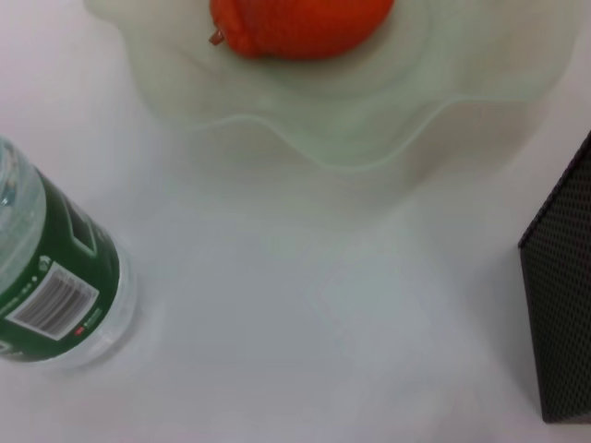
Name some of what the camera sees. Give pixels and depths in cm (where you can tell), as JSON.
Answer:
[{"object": "orange", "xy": [296, 22], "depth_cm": 23.5}, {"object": "bottle", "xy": [52, 286], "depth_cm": 17.0}, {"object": "black mesh pen holder", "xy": [564, 314]}, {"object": "pale green fruit plate", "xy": [369, 138], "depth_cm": 25.5}]

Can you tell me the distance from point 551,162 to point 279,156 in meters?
0.118

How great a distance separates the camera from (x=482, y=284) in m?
0.223

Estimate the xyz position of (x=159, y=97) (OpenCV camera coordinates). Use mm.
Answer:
(-70, -62, 276)

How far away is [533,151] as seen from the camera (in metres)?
0.245

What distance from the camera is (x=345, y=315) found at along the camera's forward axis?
22.3 cm

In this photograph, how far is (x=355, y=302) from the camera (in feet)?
0.738

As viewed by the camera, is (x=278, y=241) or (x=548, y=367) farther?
(x=278, y=241)

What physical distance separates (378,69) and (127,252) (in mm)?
143

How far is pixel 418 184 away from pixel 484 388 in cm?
8.7

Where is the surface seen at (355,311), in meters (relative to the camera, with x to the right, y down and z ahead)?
(0.021, 0.035, 0.223)

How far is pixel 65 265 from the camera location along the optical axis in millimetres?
173

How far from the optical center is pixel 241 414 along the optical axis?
0.211m

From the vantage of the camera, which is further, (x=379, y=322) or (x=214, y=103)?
(x=214, y=103)

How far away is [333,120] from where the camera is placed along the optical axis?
0.853 ft

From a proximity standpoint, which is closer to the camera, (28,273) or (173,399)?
(28,273)

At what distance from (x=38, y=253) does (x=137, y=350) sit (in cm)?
7.8

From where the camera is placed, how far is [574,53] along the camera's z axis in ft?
0.860
